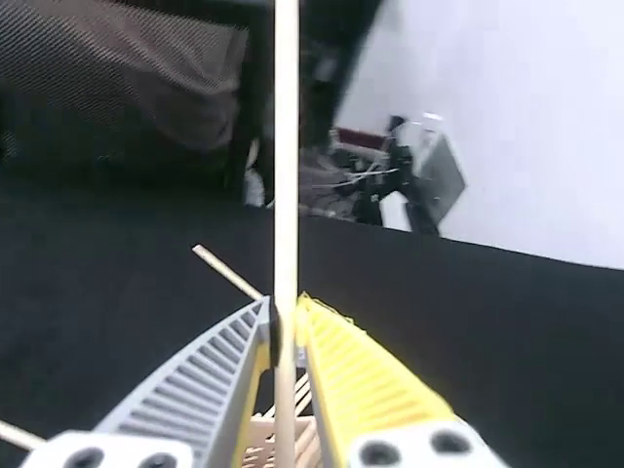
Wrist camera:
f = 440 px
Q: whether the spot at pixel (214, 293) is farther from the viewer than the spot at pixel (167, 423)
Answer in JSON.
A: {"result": true}
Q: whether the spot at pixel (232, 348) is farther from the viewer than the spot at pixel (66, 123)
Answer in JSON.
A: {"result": false}
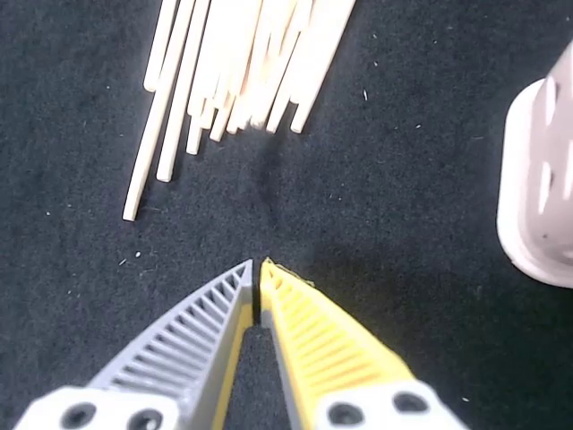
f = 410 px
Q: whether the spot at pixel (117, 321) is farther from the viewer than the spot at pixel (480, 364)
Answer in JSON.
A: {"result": true}
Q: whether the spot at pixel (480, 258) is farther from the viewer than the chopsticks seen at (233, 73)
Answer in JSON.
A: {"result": false}
